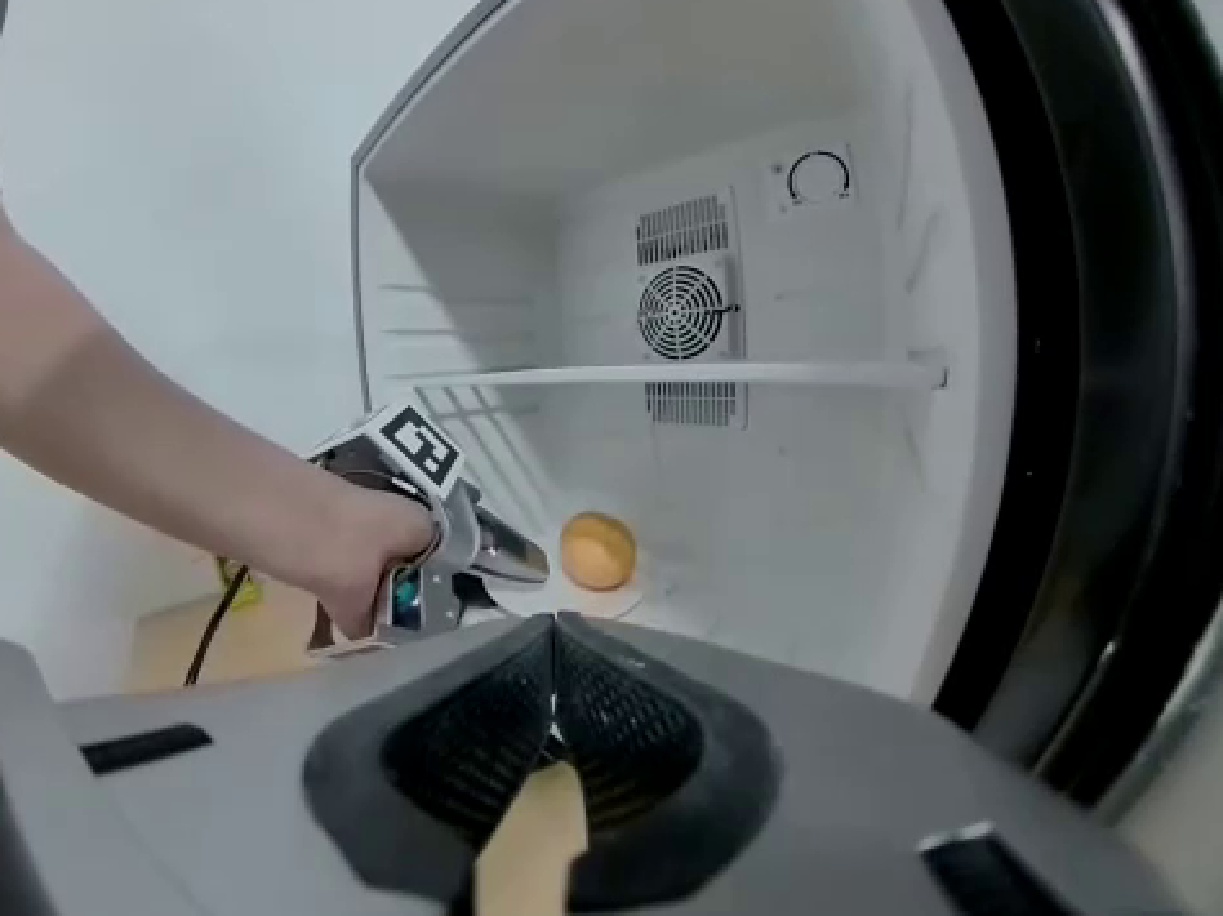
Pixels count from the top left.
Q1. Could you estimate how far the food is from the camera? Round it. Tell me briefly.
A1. Approximately 0.33 meters.

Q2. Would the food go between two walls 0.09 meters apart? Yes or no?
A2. yes

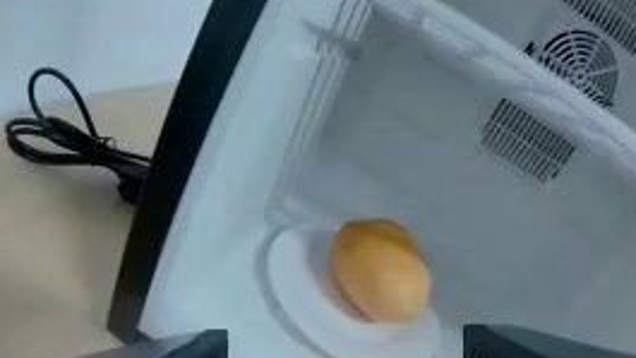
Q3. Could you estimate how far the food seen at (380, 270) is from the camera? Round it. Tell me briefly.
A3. Approximately 0.25 meters.

